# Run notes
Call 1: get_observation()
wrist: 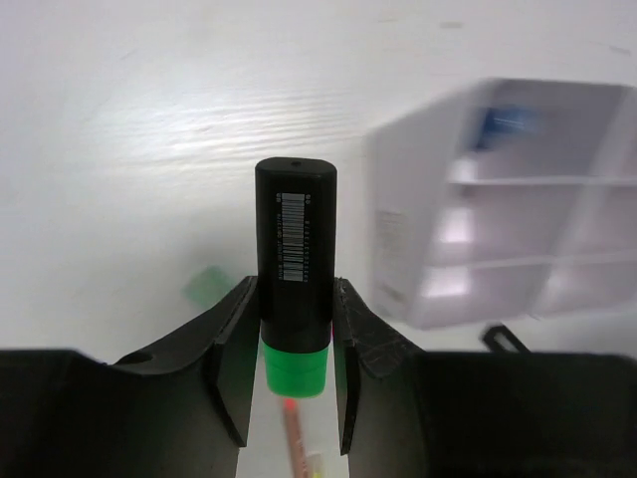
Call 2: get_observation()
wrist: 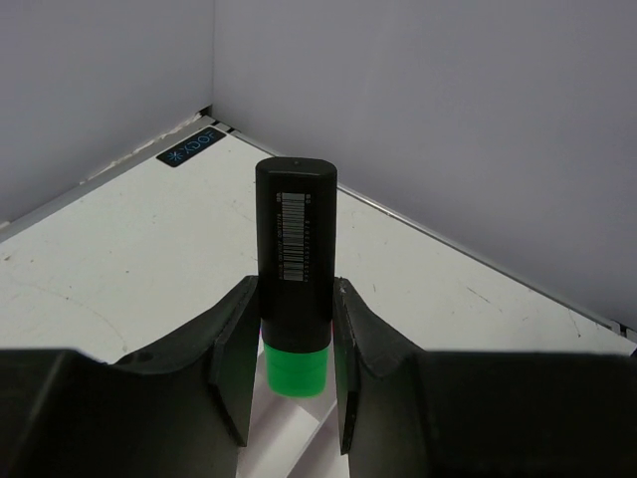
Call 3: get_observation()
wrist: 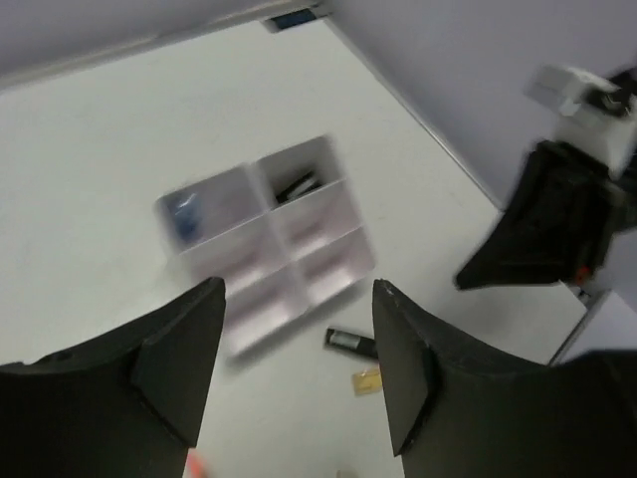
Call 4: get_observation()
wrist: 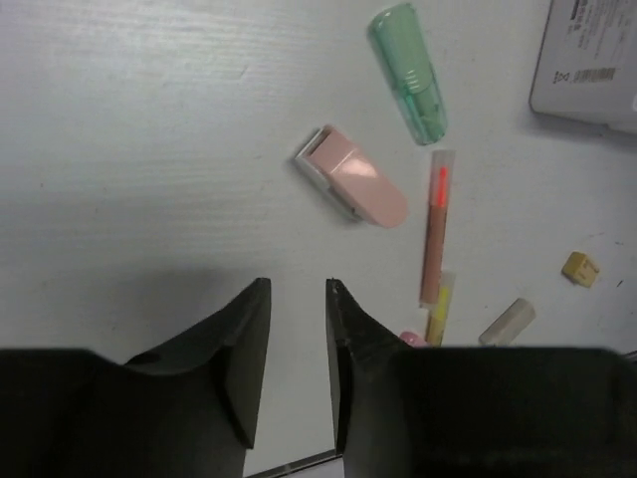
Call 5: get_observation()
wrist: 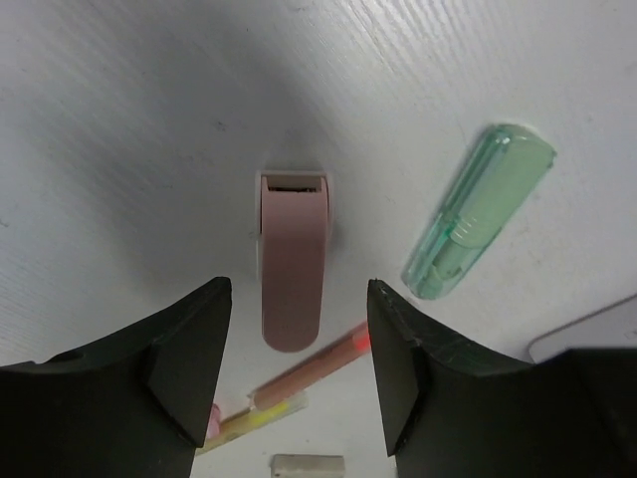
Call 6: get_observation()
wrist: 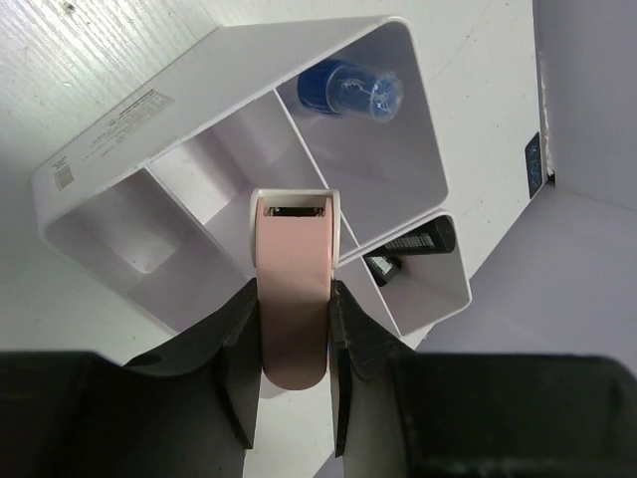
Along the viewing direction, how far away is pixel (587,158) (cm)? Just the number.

55.2

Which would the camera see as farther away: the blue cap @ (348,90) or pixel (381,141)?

pixel (381,141)

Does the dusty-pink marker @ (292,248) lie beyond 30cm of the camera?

No.

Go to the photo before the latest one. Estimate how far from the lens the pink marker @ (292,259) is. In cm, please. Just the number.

13.3

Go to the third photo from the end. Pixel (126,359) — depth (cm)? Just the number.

22.4

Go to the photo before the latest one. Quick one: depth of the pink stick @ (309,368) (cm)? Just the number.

21.9

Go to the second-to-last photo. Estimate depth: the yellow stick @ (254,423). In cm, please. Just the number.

24.3

